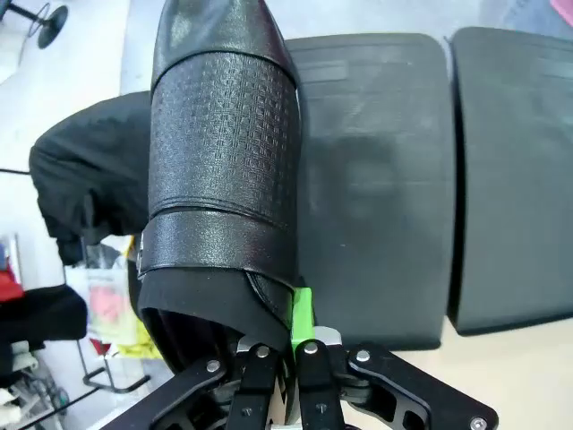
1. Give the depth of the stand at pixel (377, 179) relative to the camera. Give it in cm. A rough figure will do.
23 centimetres.
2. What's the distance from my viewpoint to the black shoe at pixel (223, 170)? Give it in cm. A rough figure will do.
11 centimetres.
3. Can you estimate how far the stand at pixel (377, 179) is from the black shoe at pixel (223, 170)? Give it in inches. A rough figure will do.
6 inches.
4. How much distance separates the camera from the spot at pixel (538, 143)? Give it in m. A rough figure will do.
0.19 metres.
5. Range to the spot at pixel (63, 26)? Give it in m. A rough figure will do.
1.53 metres.
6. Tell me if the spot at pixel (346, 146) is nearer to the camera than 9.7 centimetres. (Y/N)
N.
